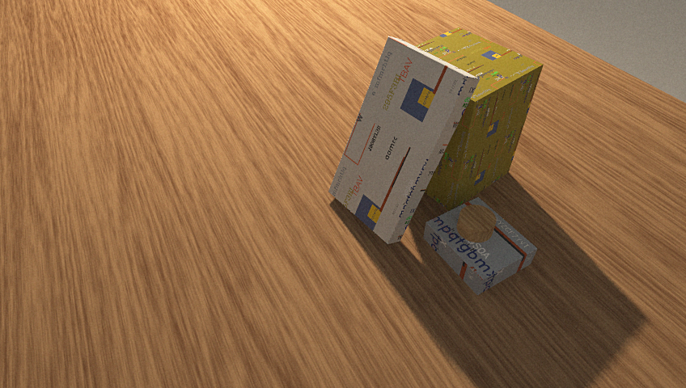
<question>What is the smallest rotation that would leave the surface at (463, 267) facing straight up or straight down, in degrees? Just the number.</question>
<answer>89</answer>
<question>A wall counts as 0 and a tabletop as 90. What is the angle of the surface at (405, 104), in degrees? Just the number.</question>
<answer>27</answer>
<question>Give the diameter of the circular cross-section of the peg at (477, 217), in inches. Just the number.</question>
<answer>1</answer>
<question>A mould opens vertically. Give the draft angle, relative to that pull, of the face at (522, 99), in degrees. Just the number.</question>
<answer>0</answer>
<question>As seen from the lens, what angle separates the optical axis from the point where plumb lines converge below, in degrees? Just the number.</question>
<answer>45</answer>
